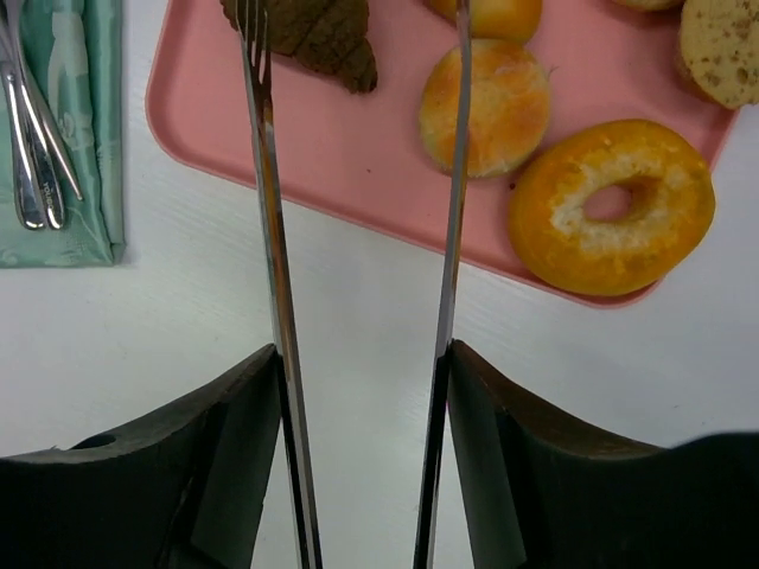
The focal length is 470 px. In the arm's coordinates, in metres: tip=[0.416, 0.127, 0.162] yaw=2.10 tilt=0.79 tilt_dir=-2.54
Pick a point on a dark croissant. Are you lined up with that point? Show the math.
Dark croissant: at (314, 31)
Going straight down, the gripper lands at: (390, 301)
Gap right in the image ≈ -0.033 m
Gap up in the image ≈ 0.138 m
Image right, in the arm's axes = (cos(yaw), sin(yaw)) = (cos(2.10), sin(2.10)) = (-0.505, 0.863)
Image up, in the arm's axes = (-sin(yaw), cos(yaw)) = (-0.863, -0.505)
Move = gap right × image right + gap up × image up = -0.033 × (-0.505, 0.863) + 0.138 × (-0.863, -0.505) = (-0.102, -0.098) m
New position = tip + move = (0.416, 0.127) + (-0.102, -0.098) = (0.314, 0.029) m
Distance to move = √((-0.102)² + (-0.098)²) = 0.141 m
Lined up (within 0.02 m)? 0.141 ≥ 0.02, so no
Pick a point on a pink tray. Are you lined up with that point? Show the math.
Pink tray: at (390, 154)
Going straight down, the gripper lands at: (390, 301)
Gap right in the image ≈ 0.001 m
Gap up in the image ≈ 0.084 m
Image right, in the arm's axes = (cos(yaw), sin(yaw)) = (cos(2.10), sin(2.10)) = (-0.505, 0.863)
Image up, in the arm's axes = (-sin(yaw), cos(yaw)) = (-0.863, -0.505)
Move = gap right × image right + gap up × image up = 0.001 × (-0.505, 0.863) + 0.084 × (-0.863, -0.505) = (-0.073, -0.042) m
New position = tip + move = (0.416, 0.127) + (-0.073, -0.042) = (0.343, 0.085) m
Distance to move = √((-0.073)² + (-0.042)²) = 0.084 m
Lined up (within 0.02 m)? 0.084 ≥ 0.02, so no
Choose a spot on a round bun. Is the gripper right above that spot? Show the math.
Round bun: at (504, 113)
Going straight down, the gripper lands at: (390, 301)
Gap right in the image ≈ 0.058 m
Gap up in the image ≈ 0.095 m
Image right, in the arm's axes = (cos(yaw), sin(yaw)) = (cos(2.10), sin(2.10)) = (-0.505, 0.863)
Image up, in the arm's axes = (-sin(yaw), cos(yaw)) = (-0.863, -0.505)
Move = gap right × image right + gap up × image up = 0.058 × (-0.505, 0.863) + 0.095 × (-0.863, -0.505) = (-0.111, 0.002) m
New position = tip + move = (0.416, 0.127) + (-0.111, 0.002) = (0.305, 0.129) m
Distance to move = √((-0.111)² + 0.002²) = 0.111 m
Lined up (within 0.02 m)? 0.111 ≥ 0.02, so no
